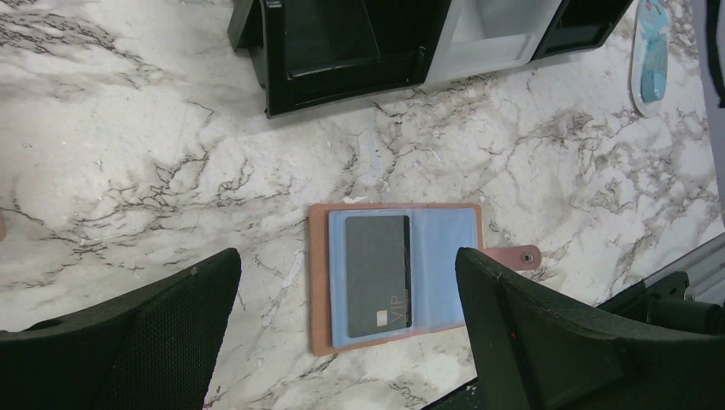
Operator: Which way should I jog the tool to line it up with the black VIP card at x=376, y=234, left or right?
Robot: right
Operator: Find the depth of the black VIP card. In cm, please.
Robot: 27.1 cm
